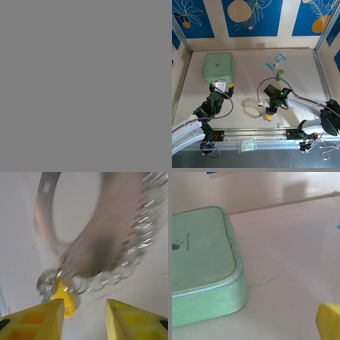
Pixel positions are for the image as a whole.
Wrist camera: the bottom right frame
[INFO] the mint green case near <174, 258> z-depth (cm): 33
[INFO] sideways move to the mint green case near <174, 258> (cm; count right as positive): -10
